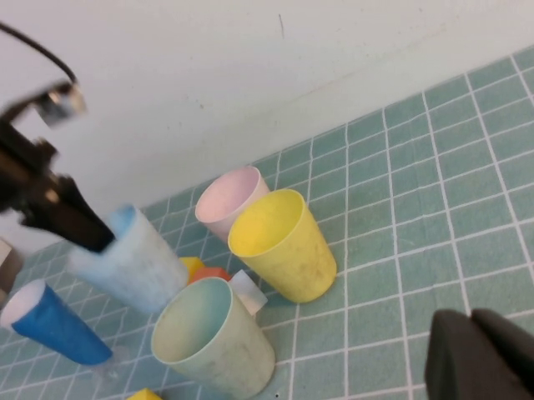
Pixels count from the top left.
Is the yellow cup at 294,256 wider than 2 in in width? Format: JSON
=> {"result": true}
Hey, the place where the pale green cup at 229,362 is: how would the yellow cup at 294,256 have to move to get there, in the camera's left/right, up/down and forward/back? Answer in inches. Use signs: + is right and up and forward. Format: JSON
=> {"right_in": -2.1, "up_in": -3.3, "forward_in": -1.0}
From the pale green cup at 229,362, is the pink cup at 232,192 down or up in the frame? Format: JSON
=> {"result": "up"}
